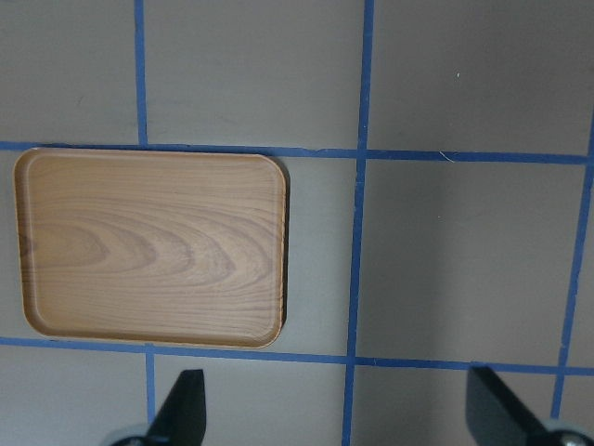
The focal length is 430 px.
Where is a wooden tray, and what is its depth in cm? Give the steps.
Location: (147, 245)
Opposite edges: (20, 243), (284, 252)
Apparent size = sqrt((284 - 20)^2 + (252 - 243)^2) = 264 px
Actual size: about 31.1 cm
Depth = focal length * actual size / apparent size = 430 * 31.1 / 264 = 50.7 cm
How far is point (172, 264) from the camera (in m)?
0.496
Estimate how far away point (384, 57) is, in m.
0.447
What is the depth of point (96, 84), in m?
0.469
